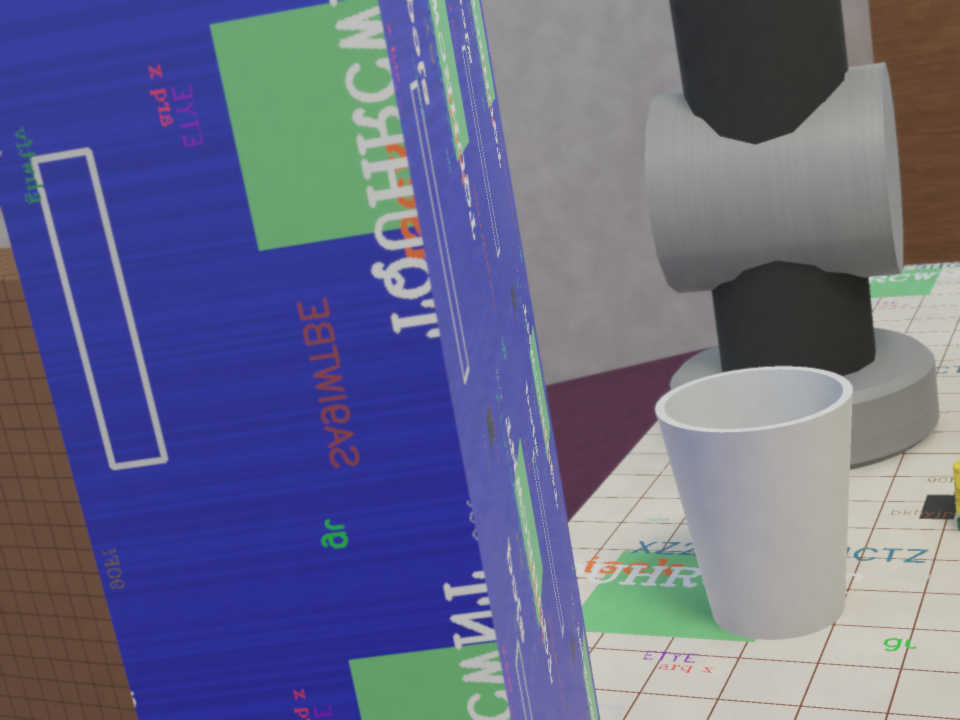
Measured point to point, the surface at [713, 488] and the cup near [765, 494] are 0.017 metres apart.
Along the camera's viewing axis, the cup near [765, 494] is 0.437 metres out.
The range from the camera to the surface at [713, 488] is 0.444 metres.
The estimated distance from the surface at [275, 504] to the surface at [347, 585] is 0.016 metres.
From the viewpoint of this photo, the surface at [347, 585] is 0.198 metres away.
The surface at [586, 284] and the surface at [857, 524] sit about 2.636 metres from each other.
